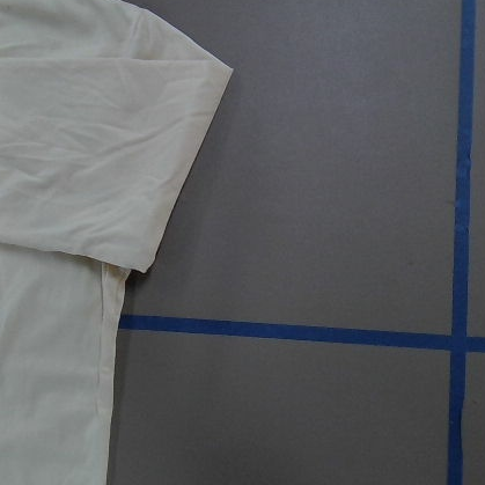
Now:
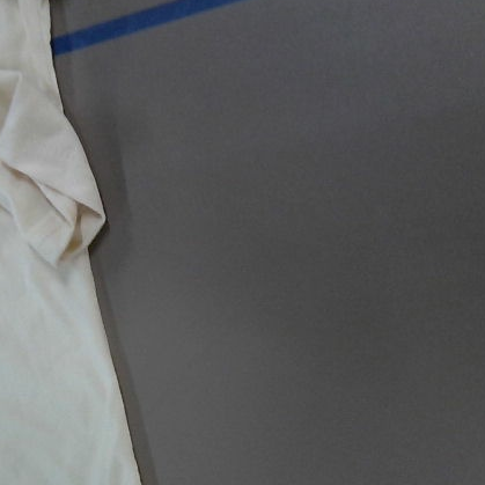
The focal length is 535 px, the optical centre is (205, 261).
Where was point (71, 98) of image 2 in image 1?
[122, 366]
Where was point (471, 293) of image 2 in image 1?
out of view
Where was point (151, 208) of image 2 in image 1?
[168, 472]
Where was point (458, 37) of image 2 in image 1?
[409, 413]
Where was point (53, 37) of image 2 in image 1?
[121, 316]
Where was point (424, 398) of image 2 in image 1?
out of view
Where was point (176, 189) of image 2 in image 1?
[192, 462]
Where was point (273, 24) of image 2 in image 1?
[290, 363]
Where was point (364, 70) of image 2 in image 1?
[345, 415]
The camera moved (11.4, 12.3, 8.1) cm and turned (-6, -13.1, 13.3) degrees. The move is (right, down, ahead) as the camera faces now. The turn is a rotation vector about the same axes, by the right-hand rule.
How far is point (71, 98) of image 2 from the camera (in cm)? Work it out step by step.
In image 1: (122, 366)
Lens distortion: small
Corrected for the turn = (122, 366) rotated by (6, 13.1, -13.3) degrees = (264, 311)
Disparity in y = 311 − 98 = 213 px
Pixels from centre = 311 − 261 = 50 px
Depth = (focal length × move down − pixels from centre × move ahead) ÷ disparity = (535 × 12.3 − 50 × 8.1) ÷ 213 = (6580.5 − 405) ÷ 213 = 6175.5 ÷ 213 = 29.0 cm
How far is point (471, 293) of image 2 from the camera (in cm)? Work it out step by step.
In image 1: out of view, so can't triangulate
Estimated depth ≈ 24.1 cm
